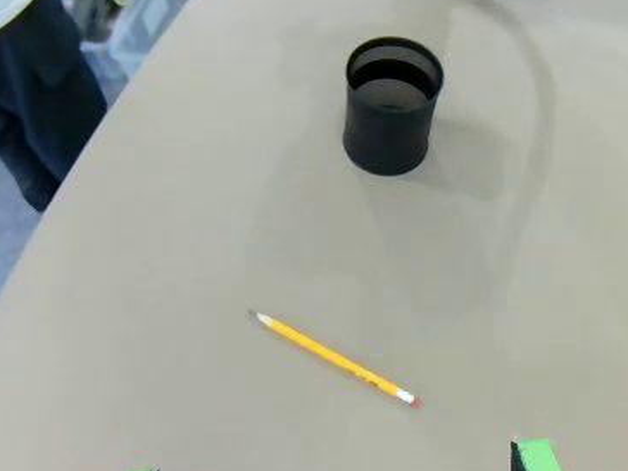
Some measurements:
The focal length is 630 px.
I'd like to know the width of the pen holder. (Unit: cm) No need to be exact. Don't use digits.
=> seven centimetres
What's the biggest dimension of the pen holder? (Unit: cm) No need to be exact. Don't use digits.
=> twelve centimetres
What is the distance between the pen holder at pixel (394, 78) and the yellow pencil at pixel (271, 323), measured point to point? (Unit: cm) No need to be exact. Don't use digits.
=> twenty-five centimetres
